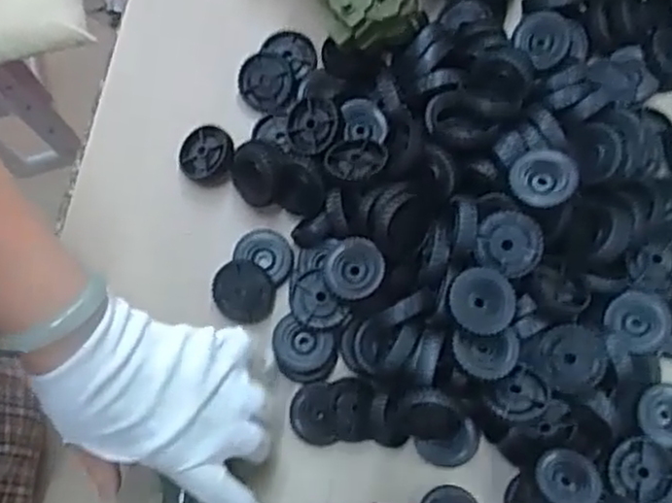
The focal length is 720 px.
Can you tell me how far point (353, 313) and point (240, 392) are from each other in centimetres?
11.2

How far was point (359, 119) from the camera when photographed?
536mm

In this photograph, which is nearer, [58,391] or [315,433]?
[58,391]

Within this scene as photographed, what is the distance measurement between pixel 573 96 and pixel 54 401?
1.310 ft

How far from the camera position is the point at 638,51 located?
565 millimetres

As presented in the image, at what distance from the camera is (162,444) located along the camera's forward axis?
0.40 m

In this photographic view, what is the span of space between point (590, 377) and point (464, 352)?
8.8 cm

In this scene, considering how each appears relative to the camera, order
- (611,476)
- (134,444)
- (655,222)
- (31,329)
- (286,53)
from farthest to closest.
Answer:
(286,53) > (655,222) > (611,476) > (134,444) > (31,329)

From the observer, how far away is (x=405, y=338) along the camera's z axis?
476 mm

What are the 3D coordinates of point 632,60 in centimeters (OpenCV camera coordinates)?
(23.1, -14.8, 56.6)

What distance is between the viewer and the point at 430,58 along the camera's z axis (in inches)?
20.53

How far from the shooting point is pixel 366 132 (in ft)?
1.75

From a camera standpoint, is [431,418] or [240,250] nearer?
[431,418]

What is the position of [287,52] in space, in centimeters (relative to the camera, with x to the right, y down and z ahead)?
(-3.8, -15.7, 57.1)

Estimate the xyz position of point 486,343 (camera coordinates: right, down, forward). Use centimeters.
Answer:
(9.7, 5.9, 46.3)

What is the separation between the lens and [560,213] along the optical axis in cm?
47.3

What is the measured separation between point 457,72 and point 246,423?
28.7 centimetres

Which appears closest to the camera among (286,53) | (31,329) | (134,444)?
(31,329)

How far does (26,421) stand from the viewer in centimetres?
44.8

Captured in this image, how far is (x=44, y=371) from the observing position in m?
0.37

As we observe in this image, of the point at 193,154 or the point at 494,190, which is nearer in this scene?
the point at 494,190

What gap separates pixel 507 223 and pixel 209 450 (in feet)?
0.77

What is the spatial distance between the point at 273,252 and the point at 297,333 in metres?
0.07
